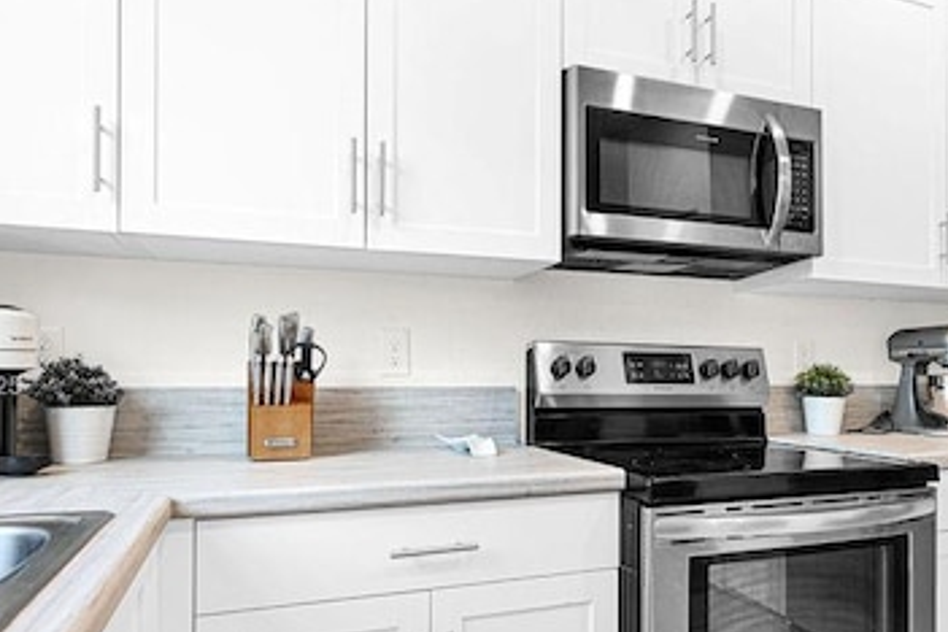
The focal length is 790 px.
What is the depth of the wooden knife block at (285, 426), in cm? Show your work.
Endpoints: (294, 380), (294, 460)
Actual size: about 17.5 cm
Apparent size = 460 - 380 = 80 px
Distance from the camera = focal length * actual size / apparent size = 790 * 17.5 / 80 = 172.8 cm
